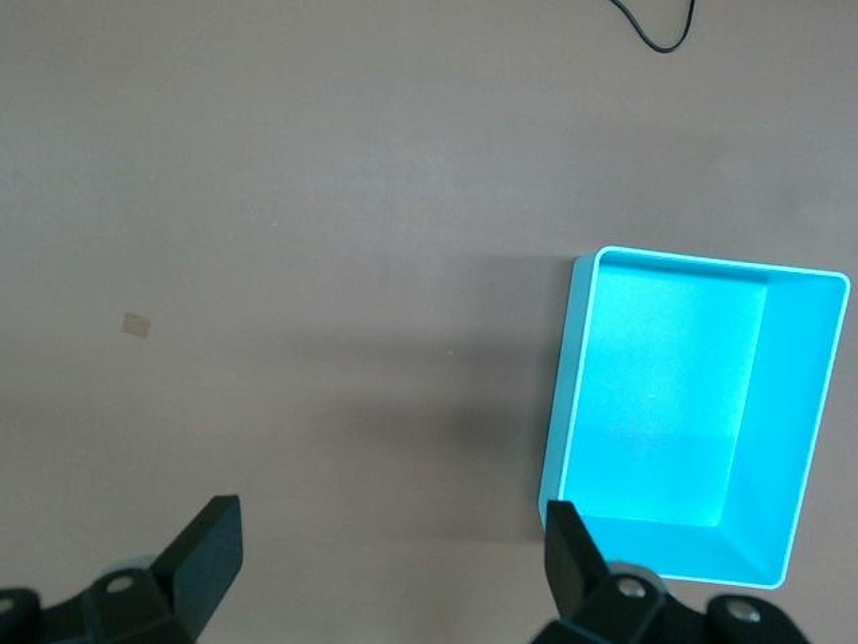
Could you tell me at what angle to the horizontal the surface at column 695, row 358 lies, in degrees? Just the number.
0
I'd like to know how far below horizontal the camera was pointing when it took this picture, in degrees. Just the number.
83
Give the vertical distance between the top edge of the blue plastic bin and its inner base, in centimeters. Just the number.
9.9
